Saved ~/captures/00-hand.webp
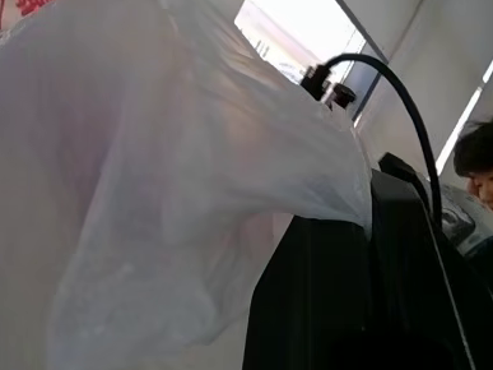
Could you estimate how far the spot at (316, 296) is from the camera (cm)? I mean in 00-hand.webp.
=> about 6.6 centimeters
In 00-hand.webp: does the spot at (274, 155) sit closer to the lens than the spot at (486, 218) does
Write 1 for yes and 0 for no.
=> 1
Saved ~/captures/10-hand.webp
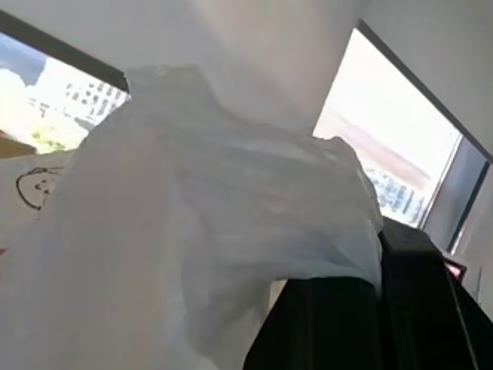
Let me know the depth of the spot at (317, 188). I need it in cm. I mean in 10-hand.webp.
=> about 8.4 centimeters
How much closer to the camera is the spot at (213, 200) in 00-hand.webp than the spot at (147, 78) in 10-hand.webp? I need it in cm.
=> 3.1 centimeters
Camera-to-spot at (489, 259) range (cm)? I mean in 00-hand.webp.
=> about 29.3 centimeters
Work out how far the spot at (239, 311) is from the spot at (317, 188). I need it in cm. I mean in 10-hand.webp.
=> about 2.4 centimeters
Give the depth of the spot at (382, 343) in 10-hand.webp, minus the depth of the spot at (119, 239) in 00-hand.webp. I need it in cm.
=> -3.7 centimeters
